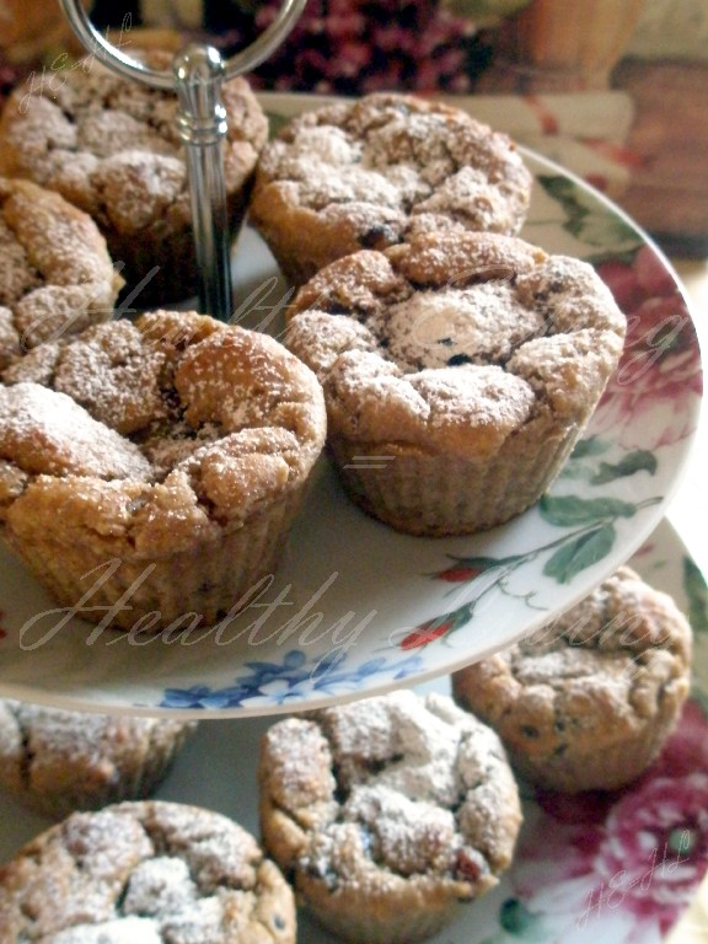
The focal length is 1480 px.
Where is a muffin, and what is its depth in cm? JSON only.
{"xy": [455, 373], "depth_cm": 35.1}
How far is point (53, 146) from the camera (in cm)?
41.2
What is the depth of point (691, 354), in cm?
38.1
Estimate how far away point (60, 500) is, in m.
0.32
